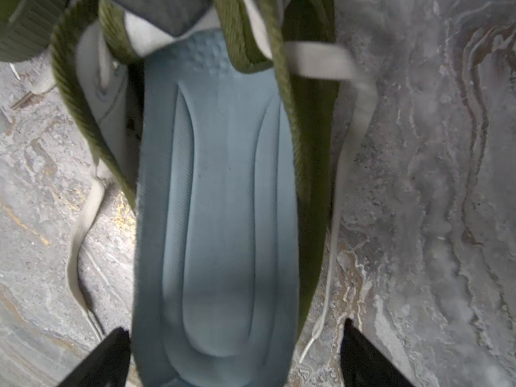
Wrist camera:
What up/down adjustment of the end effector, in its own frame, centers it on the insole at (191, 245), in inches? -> Move 0.8 inches up.
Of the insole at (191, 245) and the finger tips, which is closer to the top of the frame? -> The insole at (191, 245) is closer to the top edge than the finger tips.
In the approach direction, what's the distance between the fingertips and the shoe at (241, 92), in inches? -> Still 2.1 inches.
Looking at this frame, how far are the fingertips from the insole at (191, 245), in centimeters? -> Roughly 3.9 centimeters.
